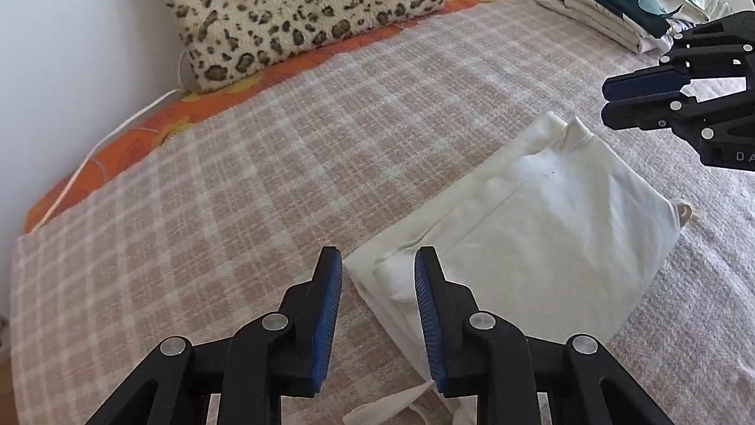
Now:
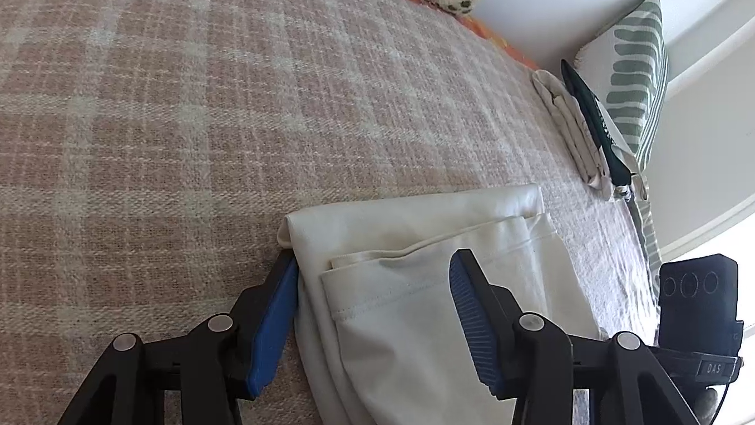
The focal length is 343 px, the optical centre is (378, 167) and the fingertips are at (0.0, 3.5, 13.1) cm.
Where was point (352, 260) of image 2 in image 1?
[384, 258]
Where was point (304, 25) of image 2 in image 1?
[317, 134]
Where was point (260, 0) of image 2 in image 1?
[282, 139]
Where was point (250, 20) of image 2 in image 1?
[283, 158]
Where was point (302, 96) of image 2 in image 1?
[337, 184]
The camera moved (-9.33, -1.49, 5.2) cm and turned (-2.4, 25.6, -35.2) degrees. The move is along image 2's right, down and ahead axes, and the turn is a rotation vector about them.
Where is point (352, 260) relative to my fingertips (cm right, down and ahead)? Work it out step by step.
Match in image 1: (384, 258)
Lens distortion: small
Without the rotation = (384, 258) rotated by (2.4, -25.6, 35.2) degrees = (173, 190)
Disparity in x = 173 - 352 = -179 px
Pixels from centre = 173 - 378 = -205 px
Depth = (focal length · move right - pixels from centre · move ahead) / disparity = (343 · (-9.33) - (-205) · 5.2) / (-179) = (-3200.19 - (-1066)) / (-179) = -2134.19 / (-179) = 11.9 cm
Right of the camera = (x - centre x) · depth / focal length = (352 - 378) · 11.9 / 343 = -0.9 cm
Down from the camera = (y - centre y) · depth / focal length = (260 - 167) · 11.9 / 343 = 3.2 cm
From the fingertips = (right, down, depth) - fingertips = (-0.9, 3.2, 11.9) - (0.0, 3.5, 13.1) = (-0.9, -0.3, -1.2) cm
If I closed now, would that point be between the fingertips? yes
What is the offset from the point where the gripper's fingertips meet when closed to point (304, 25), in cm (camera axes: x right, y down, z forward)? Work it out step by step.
Match in image 1: (317, 134)
Lens distortion: small
Without the rotation = (317, 134) rotated by (2.4, -25.6, 35.2) degrees = (187, 26)
Disparity in x = 187 - 304 = -117 px
Pixels from centre = 187 - 378 = -191 px
Depth = (focal length · move right - pixels from centre · move ahead) / disparity = (343 · (-9.33) - (-191) · 5.2) / (-117) = (-3200.19 - (-993.2)) / (-117) = -2206.99 / (-117) = 18.9 cm
Right of the camera ≈ -4.5 cm
Down from the camera ≈ -8.5 cm
From the fingertips = (right, down, depth) - fingertips = (-4.5, -8.5, 18.9) - (0.0, 3.5, 13.1) = (-4.5, -12.0, 5.8) cm
If I closed now, would that point be between the fingertips? no
